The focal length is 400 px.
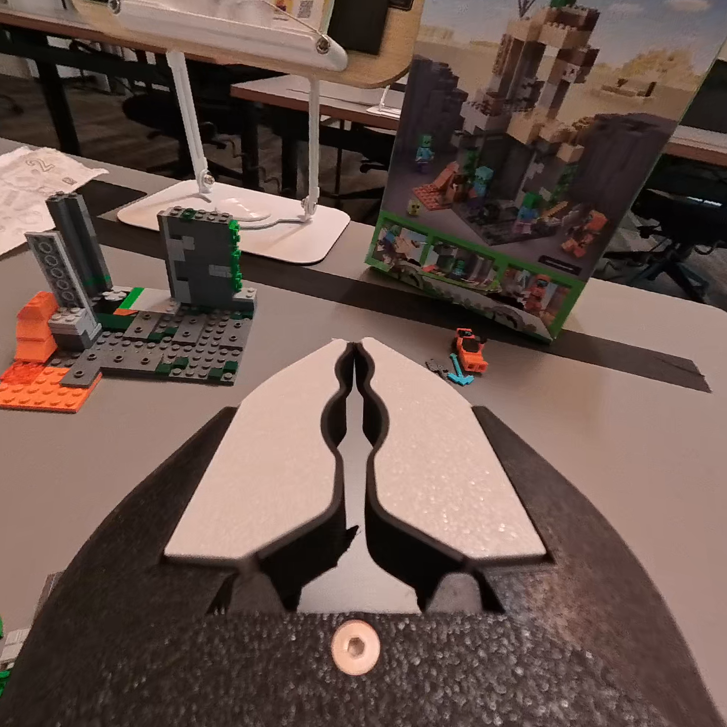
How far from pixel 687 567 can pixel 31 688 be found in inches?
10.62

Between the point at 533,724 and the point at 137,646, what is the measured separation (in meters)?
0.049

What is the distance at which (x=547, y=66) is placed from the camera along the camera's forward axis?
10.70 inches

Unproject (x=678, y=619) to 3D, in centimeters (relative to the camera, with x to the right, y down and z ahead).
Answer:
(14.6, 11.9, 18.5)

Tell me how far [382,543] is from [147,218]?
457mm

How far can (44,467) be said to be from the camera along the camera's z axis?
19.5cm

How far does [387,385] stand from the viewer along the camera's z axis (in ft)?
0.340

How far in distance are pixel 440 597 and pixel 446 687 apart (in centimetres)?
1.2

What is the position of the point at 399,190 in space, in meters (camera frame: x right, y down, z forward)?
(0.032, -0.154, 0.360)

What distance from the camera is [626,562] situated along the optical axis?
0.063 meters

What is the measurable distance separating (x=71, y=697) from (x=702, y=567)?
0.274 m

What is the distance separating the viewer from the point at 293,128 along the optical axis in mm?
1509

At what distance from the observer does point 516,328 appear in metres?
0.356

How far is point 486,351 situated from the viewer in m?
0.329

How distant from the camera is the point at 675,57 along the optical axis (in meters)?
0.241

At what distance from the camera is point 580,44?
0.259m

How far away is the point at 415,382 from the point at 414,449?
0.025m

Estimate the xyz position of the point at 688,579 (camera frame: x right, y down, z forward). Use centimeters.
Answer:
(16.4, 10.9, 20.1)
